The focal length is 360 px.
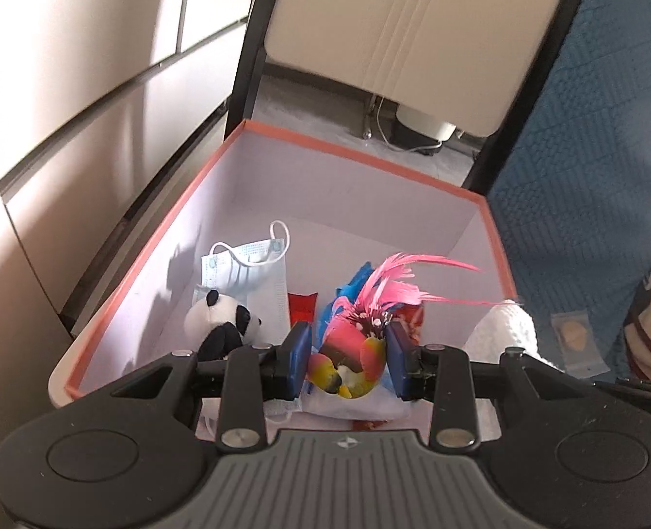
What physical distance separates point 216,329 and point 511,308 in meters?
0.208

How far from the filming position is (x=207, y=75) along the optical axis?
63.0 cm

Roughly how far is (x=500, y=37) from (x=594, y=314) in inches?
17.37

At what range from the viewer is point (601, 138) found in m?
0.323

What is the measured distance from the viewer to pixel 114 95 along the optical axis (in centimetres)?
36.5

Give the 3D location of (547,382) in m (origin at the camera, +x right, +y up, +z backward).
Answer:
(0.057, -0.032, -0.078)

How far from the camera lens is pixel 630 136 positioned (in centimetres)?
30.9

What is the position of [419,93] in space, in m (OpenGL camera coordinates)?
(0.106, 0.195, -0.372)

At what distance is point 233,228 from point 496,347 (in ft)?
1.113

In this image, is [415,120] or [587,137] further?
[415,120]

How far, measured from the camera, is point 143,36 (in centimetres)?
35.4

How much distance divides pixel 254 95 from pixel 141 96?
0.560 feet

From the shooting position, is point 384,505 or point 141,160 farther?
point 141,160

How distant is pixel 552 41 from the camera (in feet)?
0.926

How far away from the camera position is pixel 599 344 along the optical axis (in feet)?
1.436

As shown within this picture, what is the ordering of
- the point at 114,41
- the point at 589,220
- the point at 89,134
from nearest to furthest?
the point at 114,41
the point at 89,134
the point at 589,220

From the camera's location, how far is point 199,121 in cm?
69.7
